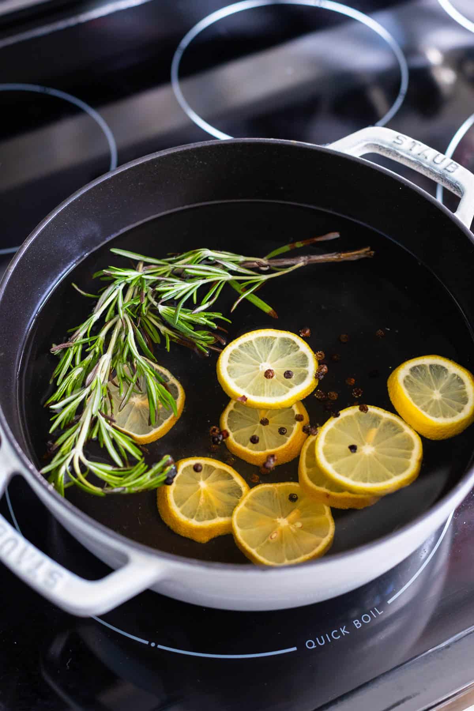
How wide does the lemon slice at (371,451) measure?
about 5.2 centimetres
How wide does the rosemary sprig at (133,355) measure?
about 8.2 centimetres
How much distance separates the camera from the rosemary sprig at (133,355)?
about 55.5 centimetres
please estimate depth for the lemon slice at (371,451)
about 52.9 centimetres
